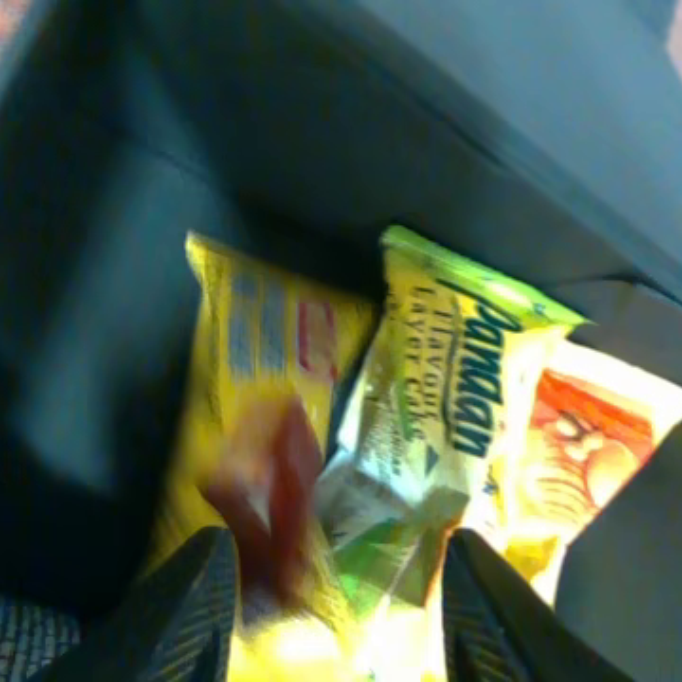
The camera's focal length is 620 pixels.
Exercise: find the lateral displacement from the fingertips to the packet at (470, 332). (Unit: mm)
Right by 33 mm.
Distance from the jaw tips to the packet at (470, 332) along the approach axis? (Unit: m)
0.061 m.
